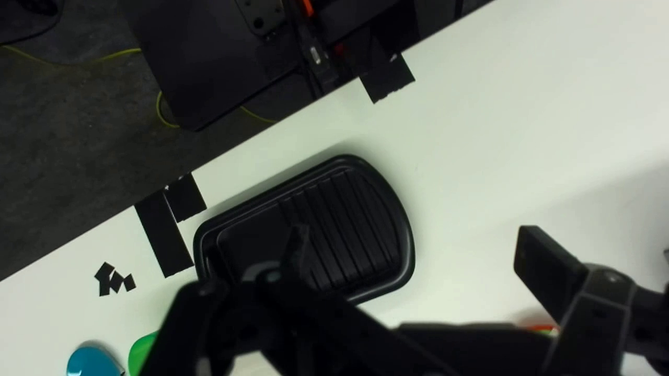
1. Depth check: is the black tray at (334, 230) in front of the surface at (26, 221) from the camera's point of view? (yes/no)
Yes.
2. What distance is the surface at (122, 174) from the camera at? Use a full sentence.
The surface at (122, 174) has a depth from the camera of 147.2 cm.
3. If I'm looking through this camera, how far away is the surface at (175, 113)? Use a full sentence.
The image puts the surface at (175, 113) at a depth of 46.1 cm.
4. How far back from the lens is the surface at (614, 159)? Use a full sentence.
From where the picture was taken, the surface at (614, 159) is about 35.7 cm away.
